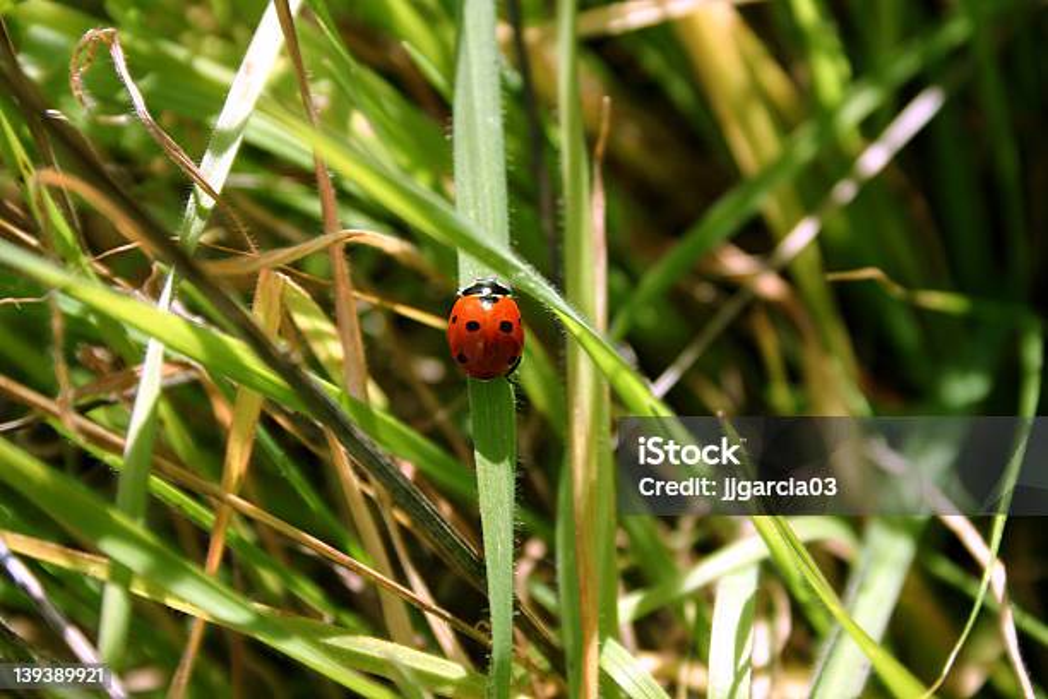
Euclidean distance the dry brown grass blade at pixel column 141, row 112 to the ladybug wing case at pixel column 485, row 336 (cm): 3
